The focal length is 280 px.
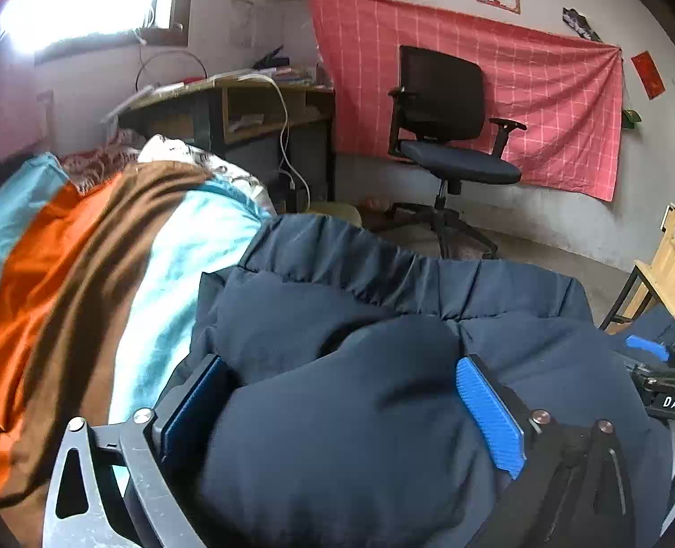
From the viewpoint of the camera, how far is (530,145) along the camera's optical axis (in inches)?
44.29

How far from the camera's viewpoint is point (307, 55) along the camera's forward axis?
111.8 cm

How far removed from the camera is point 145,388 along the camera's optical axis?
0.493 ft

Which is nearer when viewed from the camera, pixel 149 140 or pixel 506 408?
pixel 506 408

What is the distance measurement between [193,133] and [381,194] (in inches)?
49.43

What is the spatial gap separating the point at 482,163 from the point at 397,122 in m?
0.378

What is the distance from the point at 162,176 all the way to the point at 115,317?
19.0cm

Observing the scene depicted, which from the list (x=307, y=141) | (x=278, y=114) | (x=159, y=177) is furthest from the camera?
(x=307, y=141)

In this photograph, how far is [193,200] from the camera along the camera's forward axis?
264 millimetres

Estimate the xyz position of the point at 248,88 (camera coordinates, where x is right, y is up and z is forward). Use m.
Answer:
(-0.206, 0.431, 0.506)

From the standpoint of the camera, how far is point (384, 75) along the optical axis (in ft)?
3.635

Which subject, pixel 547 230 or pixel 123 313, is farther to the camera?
pixel 547 230

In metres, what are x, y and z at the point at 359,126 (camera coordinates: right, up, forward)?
(0.117, 0.775, 1.292)

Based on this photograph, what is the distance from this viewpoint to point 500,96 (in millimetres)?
1029

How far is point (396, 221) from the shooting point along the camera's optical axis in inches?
49.76

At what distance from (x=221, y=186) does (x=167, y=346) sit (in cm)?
23.1

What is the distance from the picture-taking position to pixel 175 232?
0.229m

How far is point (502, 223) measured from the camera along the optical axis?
1.466 meters

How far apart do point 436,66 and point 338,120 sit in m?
0.592

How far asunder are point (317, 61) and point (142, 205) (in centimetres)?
137.9

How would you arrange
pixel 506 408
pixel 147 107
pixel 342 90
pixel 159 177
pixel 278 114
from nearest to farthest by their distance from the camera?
pixel 506 408
pixel 159 177
pixel 147 107
pixel 278 114
pixel 342 90

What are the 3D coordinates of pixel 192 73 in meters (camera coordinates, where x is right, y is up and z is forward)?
(-0.507, 0.709, 0.670)

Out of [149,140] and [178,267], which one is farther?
[149,140]
